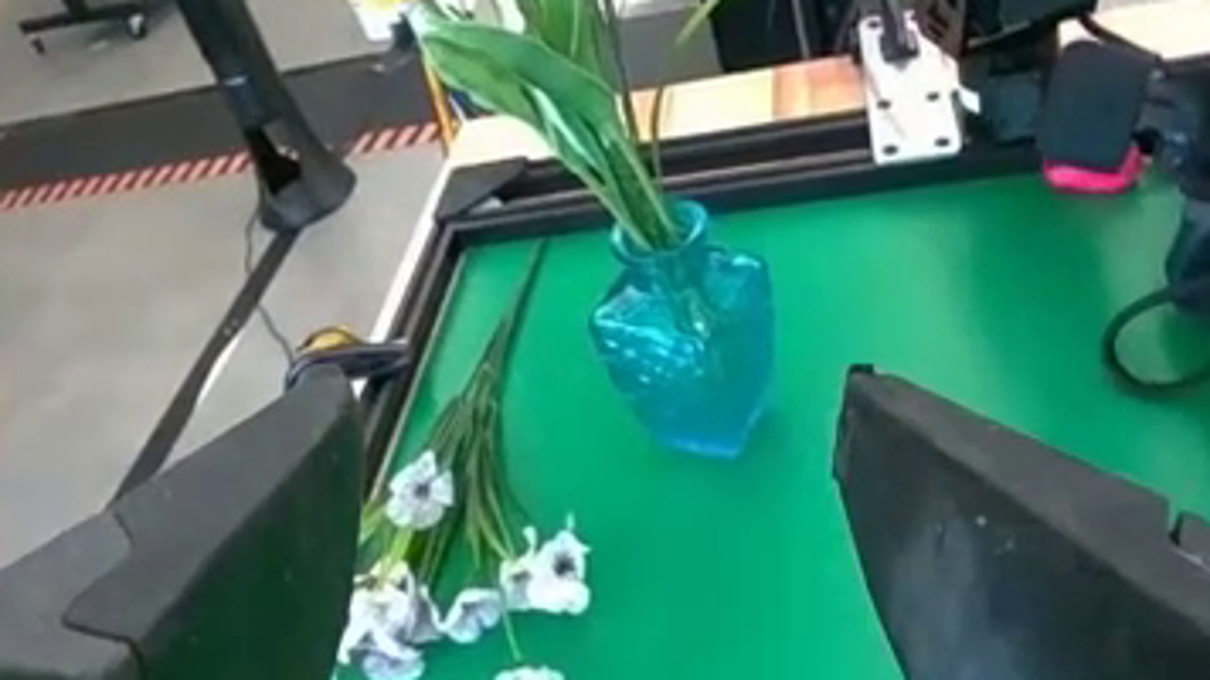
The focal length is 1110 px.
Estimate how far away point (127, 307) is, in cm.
251.9
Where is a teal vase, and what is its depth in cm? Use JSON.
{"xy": [688, 341], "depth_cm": 49.0}
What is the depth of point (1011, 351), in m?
0.53
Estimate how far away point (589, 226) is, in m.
0.73
